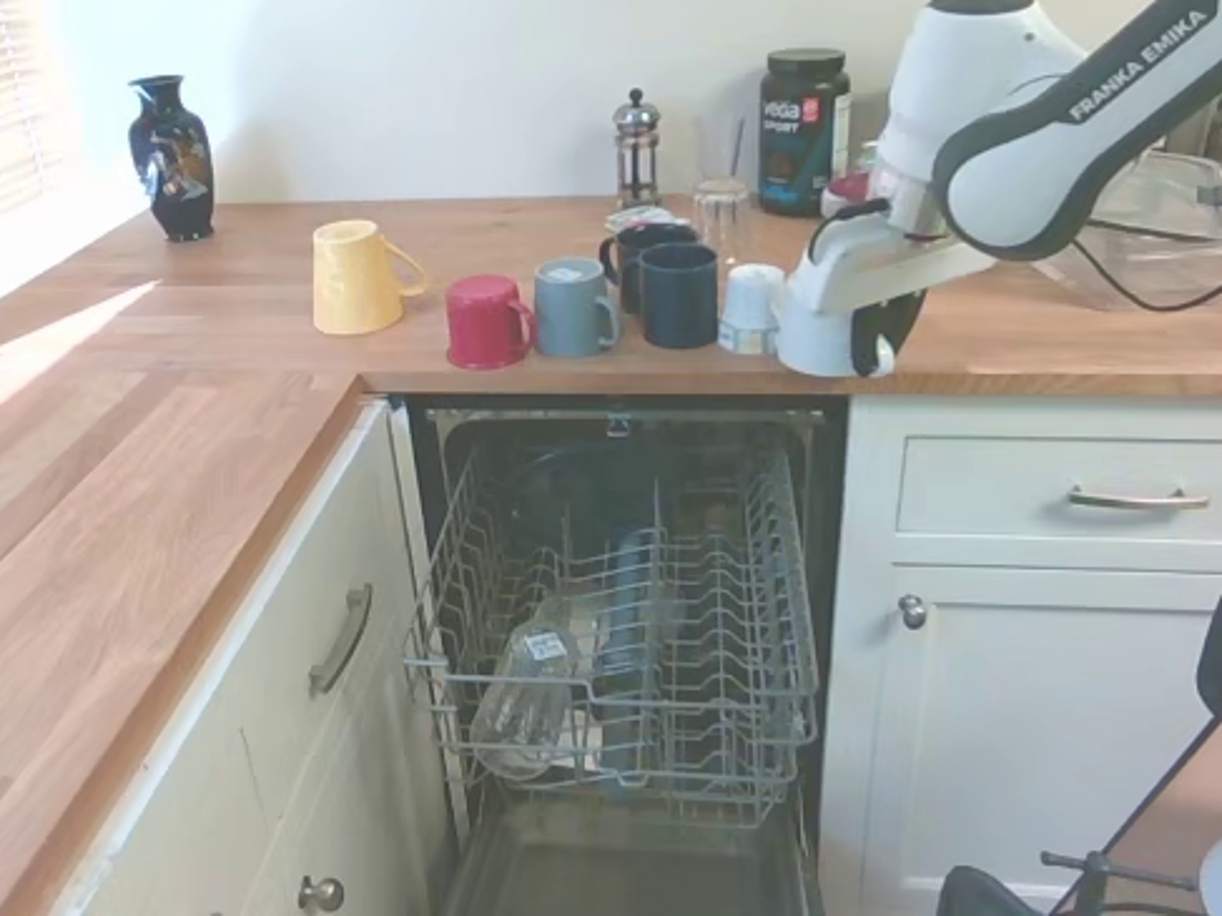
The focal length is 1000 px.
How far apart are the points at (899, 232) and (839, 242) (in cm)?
5.5
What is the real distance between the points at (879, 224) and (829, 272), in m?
0.058
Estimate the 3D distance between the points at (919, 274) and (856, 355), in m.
0.104
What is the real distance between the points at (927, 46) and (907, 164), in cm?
12.0
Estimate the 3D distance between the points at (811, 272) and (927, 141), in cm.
18.7
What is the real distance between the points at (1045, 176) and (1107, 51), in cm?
10.3
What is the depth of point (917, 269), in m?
0.831
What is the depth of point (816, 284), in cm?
80.0
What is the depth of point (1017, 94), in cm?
58.2
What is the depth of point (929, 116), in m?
0.637
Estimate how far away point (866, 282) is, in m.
0.814
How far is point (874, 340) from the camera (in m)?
0.877
